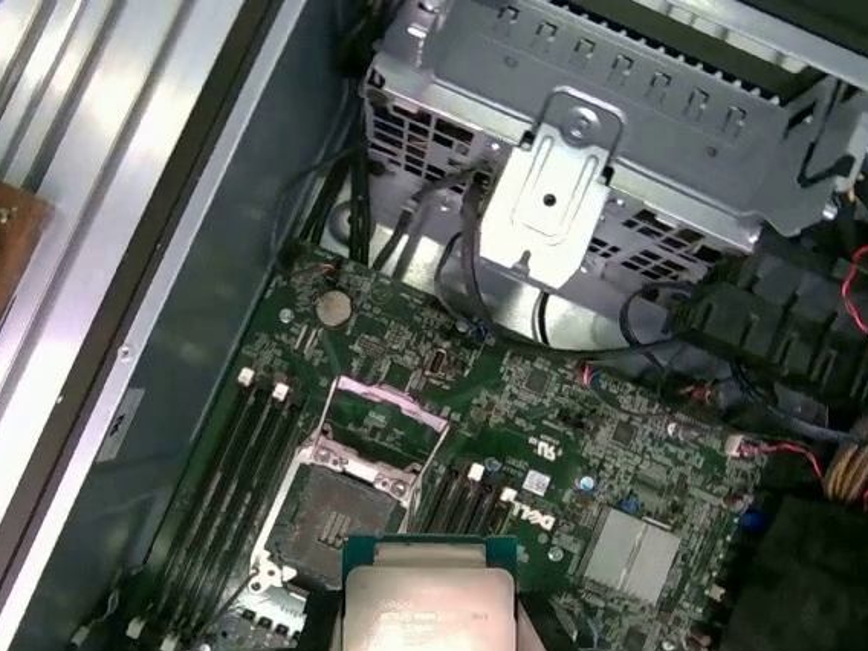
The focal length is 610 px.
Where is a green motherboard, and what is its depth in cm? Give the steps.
Position in the image: (619, 503)
Edge pixels: (208, 420), (698, 622)
Span in the image = √((698 - 208)² + (622 - 420)²) = 530 px
Actual span ≈ 30.2 cm
Depth = focal length · actual span / span in the image = 610 · 30.2 / 530 = 34.8 cm
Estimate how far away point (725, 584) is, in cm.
34.0
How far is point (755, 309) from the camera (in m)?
0.28
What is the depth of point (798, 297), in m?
0.28
